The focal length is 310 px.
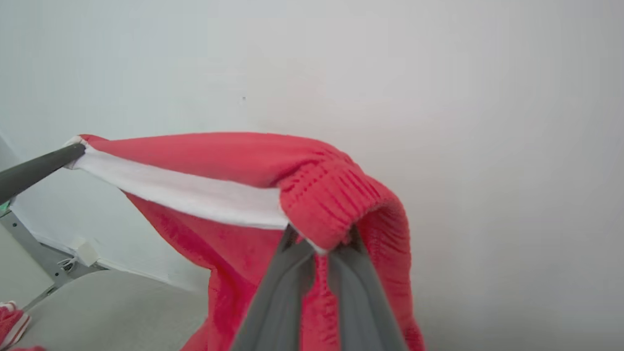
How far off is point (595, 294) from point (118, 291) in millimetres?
652

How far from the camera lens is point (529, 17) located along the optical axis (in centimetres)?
23.1

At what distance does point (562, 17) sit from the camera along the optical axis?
0.221m

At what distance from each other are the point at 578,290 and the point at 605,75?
22.8 centimetres

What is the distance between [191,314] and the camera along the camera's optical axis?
1.399ft

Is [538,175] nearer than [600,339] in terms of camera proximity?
Yes

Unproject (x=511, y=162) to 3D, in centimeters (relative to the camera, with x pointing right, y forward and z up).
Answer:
(19.1, 28.0, 1.3)

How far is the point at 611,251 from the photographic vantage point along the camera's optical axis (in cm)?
26.9

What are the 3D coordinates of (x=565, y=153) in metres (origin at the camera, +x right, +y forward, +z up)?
(0.226, 0.256, 0.020)

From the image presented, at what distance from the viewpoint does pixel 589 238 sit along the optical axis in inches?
10.83

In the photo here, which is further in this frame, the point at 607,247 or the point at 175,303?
the point at 175,303

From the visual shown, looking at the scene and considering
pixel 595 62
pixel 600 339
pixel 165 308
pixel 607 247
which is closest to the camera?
pixel 595 62

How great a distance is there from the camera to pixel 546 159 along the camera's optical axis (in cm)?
26.5

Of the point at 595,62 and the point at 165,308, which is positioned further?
the point at 165,308

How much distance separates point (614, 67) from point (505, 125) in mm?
85

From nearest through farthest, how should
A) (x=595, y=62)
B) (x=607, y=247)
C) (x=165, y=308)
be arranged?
(x=595, y=62)
(x=607, y=247)
(x=165, y=308)

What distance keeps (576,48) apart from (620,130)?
0.077 metres

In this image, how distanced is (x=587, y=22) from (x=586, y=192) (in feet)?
0.478

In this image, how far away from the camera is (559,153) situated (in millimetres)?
258

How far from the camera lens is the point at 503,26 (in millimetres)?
240

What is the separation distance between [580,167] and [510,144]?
0.061m

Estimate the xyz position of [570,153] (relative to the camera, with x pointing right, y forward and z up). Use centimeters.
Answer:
(22.9, 25.4, 2.0)

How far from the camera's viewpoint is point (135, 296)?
47.5 cm
